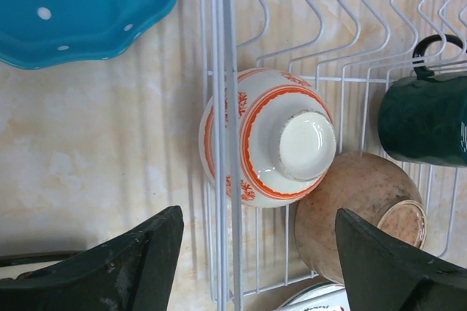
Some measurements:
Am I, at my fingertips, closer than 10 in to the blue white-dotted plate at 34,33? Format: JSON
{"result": true}
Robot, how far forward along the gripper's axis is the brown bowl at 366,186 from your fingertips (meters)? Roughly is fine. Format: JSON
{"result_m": 0.08}
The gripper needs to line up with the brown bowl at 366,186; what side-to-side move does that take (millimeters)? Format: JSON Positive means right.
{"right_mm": 90}
